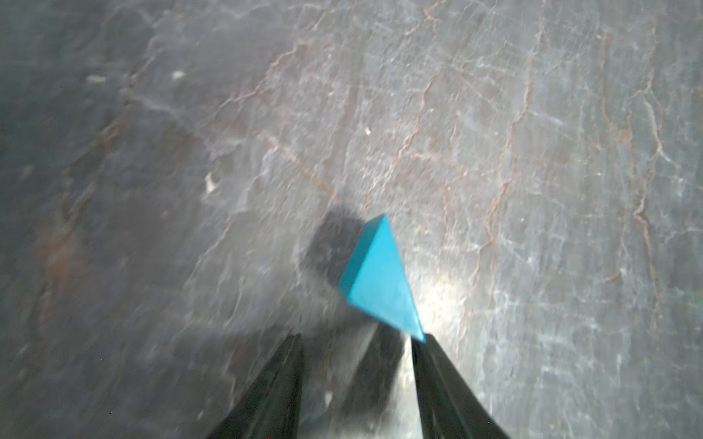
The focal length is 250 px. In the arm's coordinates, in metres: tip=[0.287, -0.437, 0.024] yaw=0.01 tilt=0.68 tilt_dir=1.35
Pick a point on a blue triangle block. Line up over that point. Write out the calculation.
Blue triangle block: pixel (380, 281)
Spot straight below the gripper: (351, 346)
Error right in the picture ≈ 0.005 m
Error up in the picture ≈ 0.026 m
Picture right, in the arm's axes = (cos(yaw), sin(yaw)) = (cos(0.01), sin(0.01)) = (1.000, 0.010)
Picture up, in the arm's axes = (-sin(yaw), cos(yaw)) = (-0.010, 1.000)
Move = error right * picture right + error up * picture up = 0.005 * (1.000, 0.010) + 0.026 * (-0.010, 1.000) = (0.005, 0.026) m
Target = tip + move = (0.287, -0.437) + (0.005, 0.026) = (0.292, -0.411) m
Length of the move = sqrt(0.005^2 + 0.026^2) = 0.026 m
Lined up before moving (within 0.02 m)? 0.026 >= 0.02, so no
